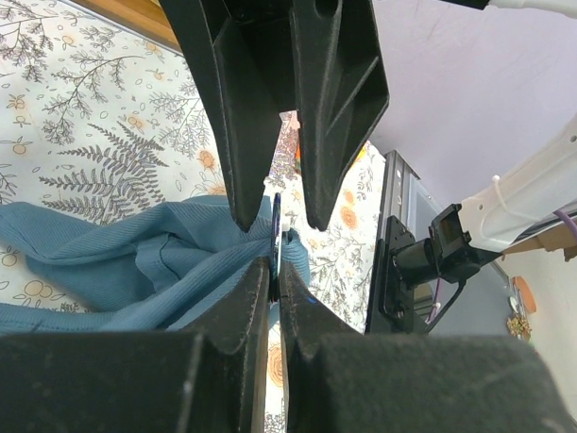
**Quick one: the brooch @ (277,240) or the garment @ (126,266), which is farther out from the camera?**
the garment

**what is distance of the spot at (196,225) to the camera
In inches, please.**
9.8 inches

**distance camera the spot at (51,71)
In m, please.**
0.316 meters

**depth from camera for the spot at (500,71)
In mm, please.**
625 millimeters

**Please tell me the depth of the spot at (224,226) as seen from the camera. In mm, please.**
236 millimeters

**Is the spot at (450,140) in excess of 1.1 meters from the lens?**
no

